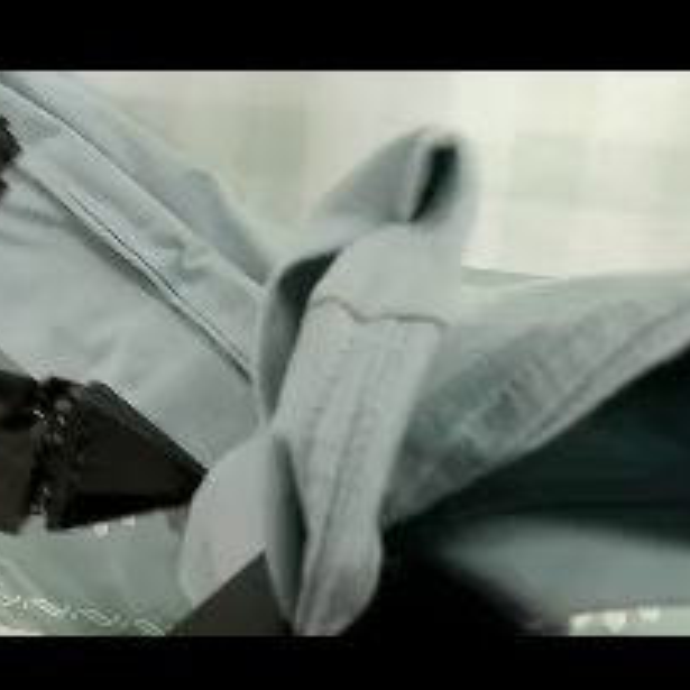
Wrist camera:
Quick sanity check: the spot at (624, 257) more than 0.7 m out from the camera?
no
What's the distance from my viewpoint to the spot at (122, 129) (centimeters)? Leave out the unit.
48.4
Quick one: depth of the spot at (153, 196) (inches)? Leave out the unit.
18.6
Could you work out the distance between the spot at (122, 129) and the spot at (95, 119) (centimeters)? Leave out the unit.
1.9
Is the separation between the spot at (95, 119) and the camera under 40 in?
yes
